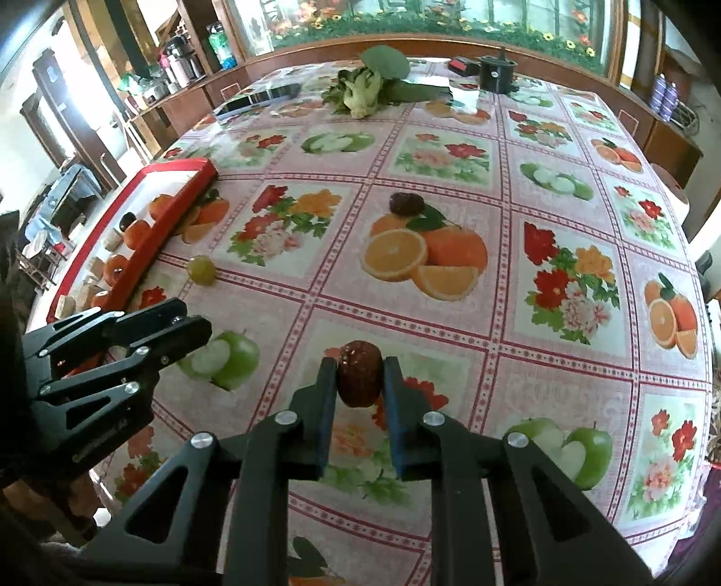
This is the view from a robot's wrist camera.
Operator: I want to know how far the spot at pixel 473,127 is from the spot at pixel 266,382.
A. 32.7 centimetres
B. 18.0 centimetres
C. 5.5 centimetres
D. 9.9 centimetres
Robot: A. 32.7 centimetres
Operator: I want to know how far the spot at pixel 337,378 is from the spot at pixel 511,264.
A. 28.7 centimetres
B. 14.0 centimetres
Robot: B. 14.0 centimetres
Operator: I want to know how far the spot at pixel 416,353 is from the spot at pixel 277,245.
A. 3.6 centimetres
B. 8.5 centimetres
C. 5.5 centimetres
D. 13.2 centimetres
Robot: D. 13.2 centimetres
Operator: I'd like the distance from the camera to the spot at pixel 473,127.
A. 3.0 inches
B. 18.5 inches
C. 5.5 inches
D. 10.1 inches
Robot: D. 10.1 inches
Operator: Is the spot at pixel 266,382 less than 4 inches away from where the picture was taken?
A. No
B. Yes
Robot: A. No
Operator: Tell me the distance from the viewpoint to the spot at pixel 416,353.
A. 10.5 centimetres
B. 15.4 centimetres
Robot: B. 15.4 centimetres
